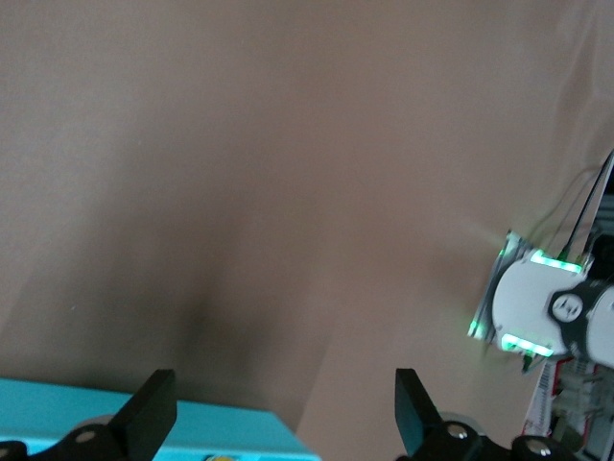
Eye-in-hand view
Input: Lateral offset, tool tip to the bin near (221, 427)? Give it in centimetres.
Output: 7.8 centimetres to the left
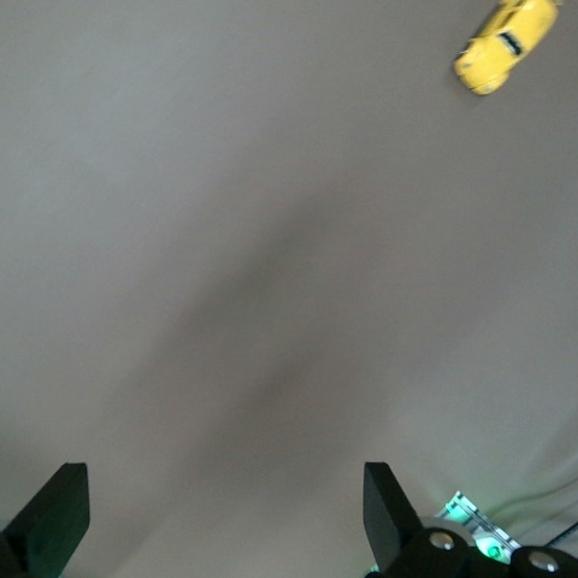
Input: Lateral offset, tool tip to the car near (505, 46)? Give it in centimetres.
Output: 23.5 centimetres to the right
